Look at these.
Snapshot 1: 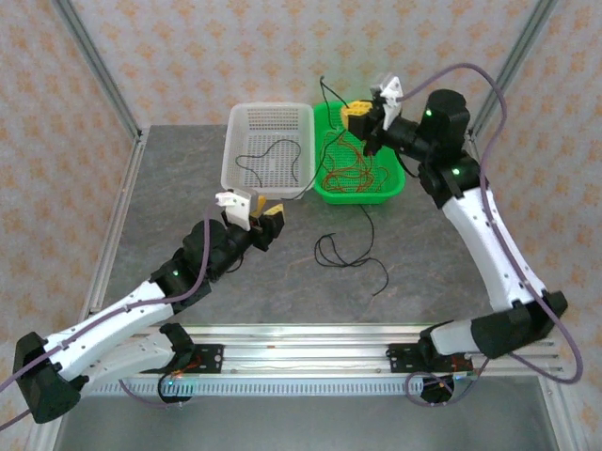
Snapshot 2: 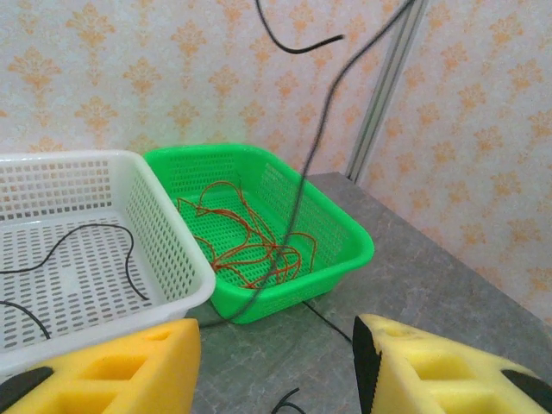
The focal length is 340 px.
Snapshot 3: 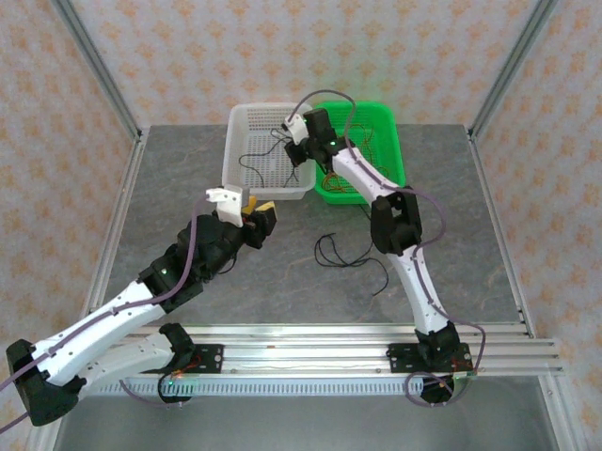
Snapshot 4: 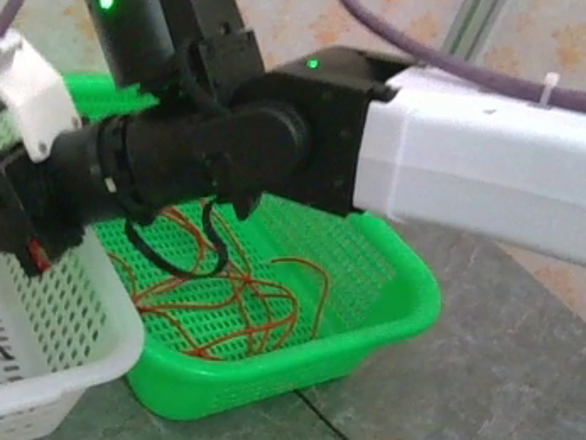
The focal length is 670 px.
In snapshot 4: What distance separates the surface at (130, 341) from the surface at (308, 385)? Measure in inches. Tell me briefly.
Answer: About 7.7 inches apart.
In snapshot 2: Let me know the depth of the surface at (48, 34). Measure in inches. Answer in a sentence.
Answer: It's 17.5 inches away.
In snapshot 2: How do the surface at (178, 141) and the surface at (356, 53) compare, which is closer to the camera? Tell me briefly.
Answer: The surface at (178, 141).
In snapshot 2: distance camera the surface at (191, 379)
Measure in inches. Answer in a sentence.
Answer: It's 3.4 inches away.
